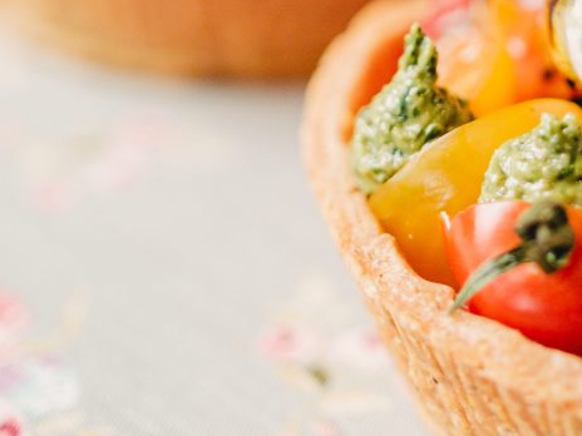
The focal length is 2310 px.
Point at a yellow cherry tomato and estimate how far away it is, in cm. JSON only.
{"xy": [454, 179], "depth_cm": 25.7}
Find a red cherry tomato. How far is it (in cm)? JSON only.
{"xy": [567, 295], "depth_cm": 24.0}
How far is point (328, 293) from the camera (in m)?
0.302
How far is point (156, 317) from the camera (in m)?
0.297
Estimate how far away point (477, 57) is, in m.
0.275
